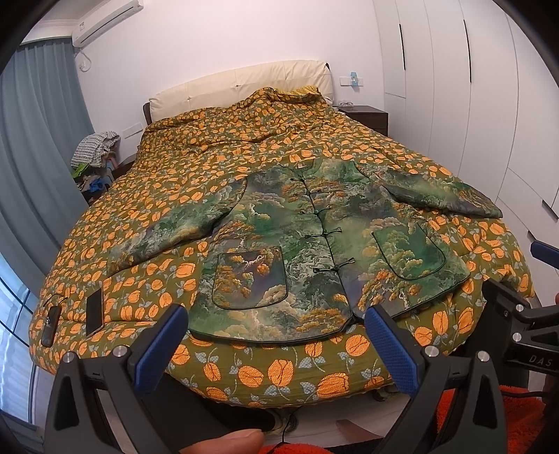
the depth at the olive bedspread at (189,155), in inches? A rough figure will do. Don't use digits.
Forty-eight inches.
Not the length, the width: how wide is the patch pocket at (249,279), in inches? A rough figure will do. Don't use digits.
Six inches.
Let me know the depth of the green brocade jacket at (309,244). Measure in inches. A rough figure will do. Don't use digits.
Eighteen inches.
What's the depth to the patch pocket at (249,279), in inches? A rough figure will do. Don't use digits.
Sixteen inches.
